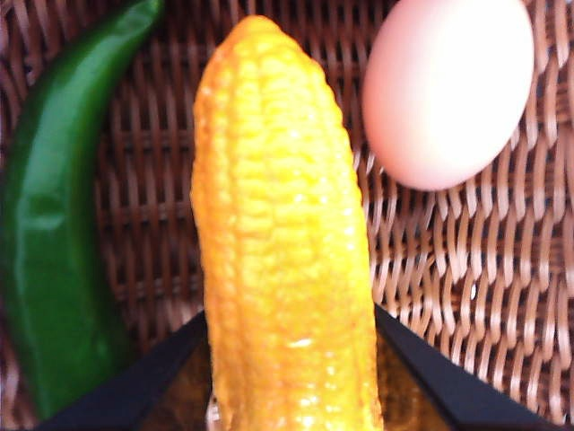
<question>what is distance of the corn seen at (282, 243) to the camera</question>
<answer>82mm.</answer>
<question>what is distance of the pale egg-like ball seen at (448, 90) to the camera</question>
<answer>107mm.</answer>
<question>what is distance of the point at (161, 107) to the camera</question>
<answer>124mm.</answer>
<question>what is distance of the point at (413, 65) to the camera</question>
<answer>111mm.</answer>
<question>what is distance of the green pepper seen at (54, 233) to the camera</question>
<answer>97mm.</answer>
